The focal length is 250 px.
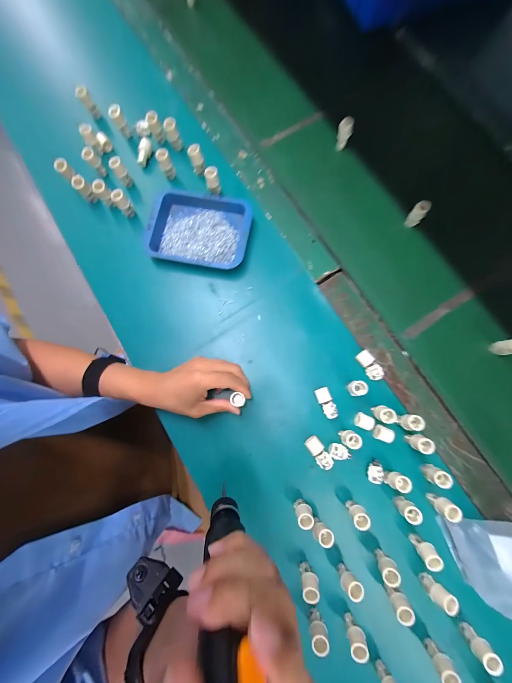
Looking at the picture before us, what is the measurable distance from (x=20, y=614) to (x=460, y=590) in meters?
0.503

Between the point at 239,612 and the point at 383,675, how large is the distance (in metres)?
0.340

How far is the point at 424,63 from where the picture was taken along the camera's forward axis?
1.549 feet

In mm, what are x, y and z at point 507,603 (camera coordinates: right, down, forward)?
(289, 301, 289)

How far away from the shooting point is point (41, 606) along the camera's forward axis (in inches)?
8.06

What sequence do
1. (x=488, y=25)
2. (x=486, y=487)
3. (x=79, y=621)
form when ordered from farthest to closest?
1. (x=488, y=25)
2. (x=486, y=487)
3. (x=79, y=621)

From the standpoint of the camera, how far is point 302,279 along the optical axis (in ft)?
1.313

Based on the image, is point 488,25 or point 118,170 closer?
point 118,170

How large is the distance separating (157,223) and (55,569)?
1.459 ft

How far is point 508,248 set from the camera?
495 millimetres

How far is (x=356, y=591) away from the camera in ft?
0.950

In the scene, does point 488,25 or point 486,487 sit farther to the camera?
point 488,25

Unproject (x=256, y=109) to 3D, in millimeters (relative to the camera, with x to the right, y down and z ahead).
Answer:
(0, -584, 632)

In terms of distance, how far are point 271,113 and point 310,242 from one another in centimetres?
47.6

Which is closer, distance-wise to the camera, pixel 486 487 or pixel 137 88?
pixel 486 487

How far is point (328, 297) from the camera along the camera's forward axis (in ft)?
1.294

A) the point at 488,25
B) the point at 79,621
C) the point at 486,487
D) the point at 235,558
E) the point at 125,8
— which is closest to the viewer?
the point at 235,558

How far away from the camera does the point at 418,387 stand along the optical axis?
0.367m

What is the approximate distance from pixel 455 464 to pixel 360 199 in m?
0.470

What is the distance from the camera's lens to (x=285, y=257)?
1.335 ft

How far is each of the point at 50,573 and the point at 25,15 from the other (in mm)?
1241

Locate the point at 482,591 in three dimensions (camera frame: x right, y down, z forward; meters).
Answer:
(0.276, 0.305, 0.307)

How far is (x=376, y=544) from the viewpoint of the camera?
33.6 cm
